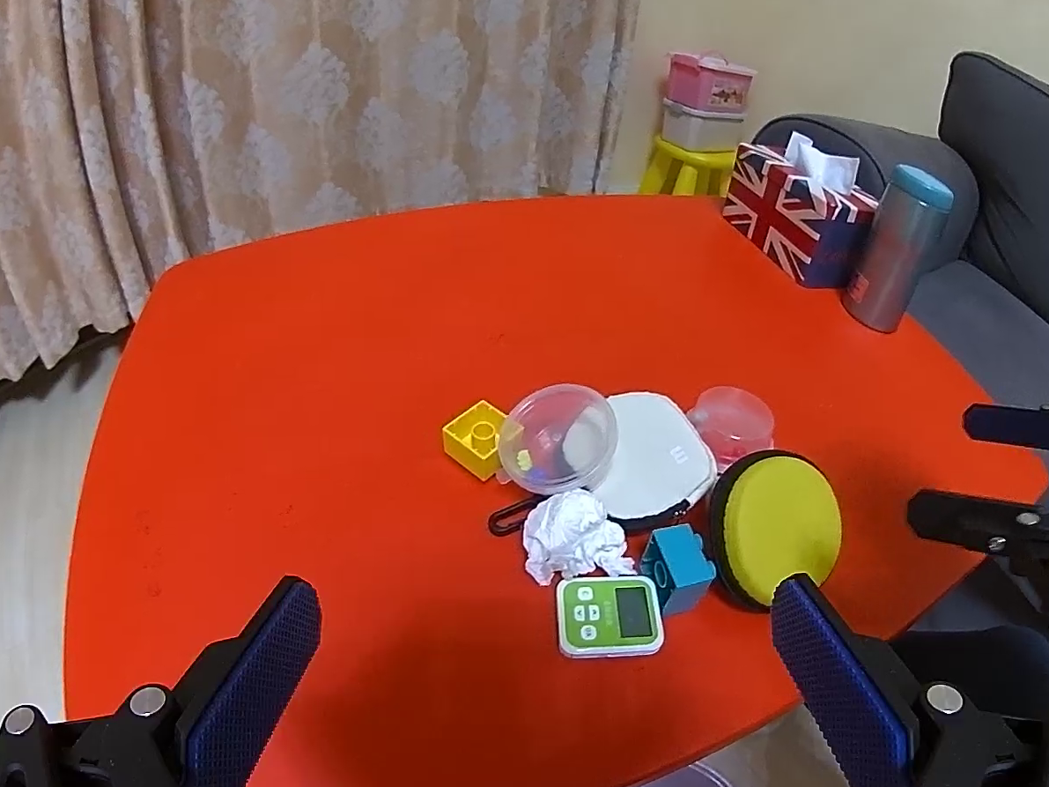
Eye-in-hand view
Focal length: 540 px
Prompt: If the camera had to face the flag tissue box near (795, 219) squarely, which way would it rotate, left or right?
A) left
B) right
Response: B

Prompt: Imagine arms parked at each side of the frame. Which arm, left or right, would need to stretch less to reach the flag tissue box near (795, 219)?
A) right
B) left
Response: A

